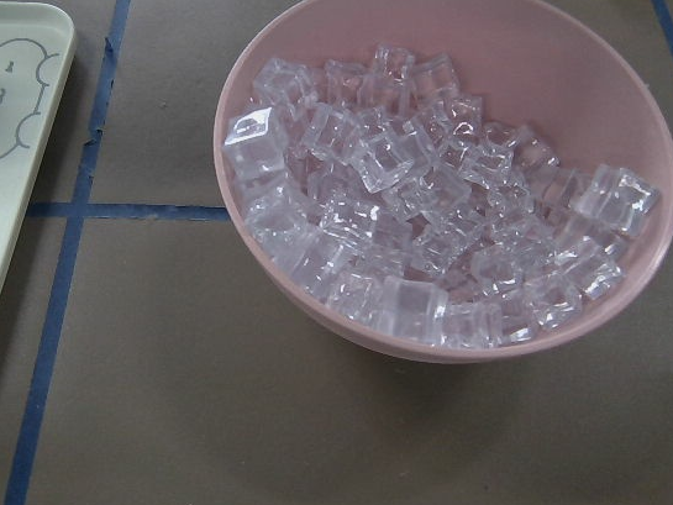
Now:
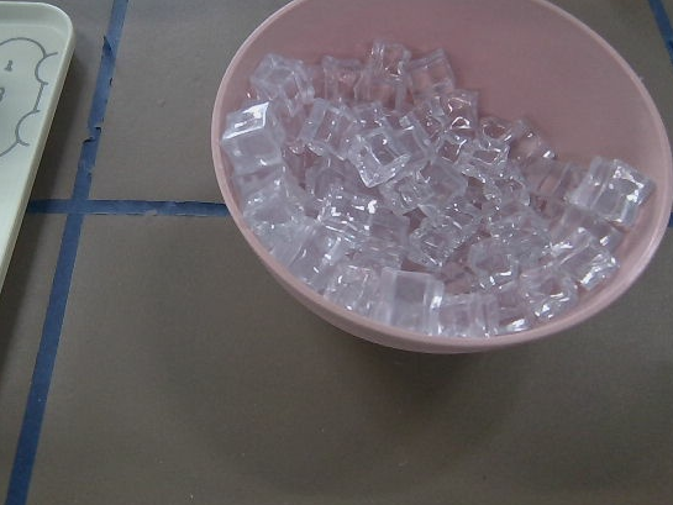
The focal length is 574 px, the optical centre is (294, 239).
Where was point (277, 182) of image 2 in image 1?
[279, 189]
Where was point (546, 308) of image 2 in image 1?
[550, 317]
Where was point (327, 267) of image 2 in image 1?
[330, 275]
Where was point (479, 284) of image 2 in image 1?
[482, 292]
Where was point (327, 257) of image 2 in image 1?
[330, 265]
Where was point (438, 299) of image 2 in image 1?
[442, 309]
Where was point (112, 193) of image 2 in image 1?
[113, 196]
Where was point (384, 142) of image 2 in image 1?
[388, 148]
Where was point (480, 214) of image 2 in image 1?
[484, 221]
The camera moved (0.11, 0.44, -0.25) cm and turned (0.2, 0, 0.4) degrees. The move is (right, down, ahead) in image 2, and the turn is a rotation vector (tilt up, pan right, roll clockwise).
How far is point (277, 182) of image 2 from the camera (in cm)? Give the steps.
Same point in image 1: (279, 189)
Lens distortion: small
Corrected for the turn = (279, 189) rotated by (-0.2, 0, -0.4) degrees = (279, 191)
Disparity in y = 191 − 182 = 9 px, too small to triangulate
Estimated depth ≈ 25.2 cm
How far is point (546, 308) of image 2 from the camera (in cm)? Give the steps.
Same point in image 1: (550, 317)
Lens distortion: small
Corrected for the turn = (550, 317) rotated by (-0.2, 0, -0.4) degrees = (551, 317)
Disparity in y = 317 − 308 = 9 px, too small to triangulate
Estimated depth ≈ 25.3 cm
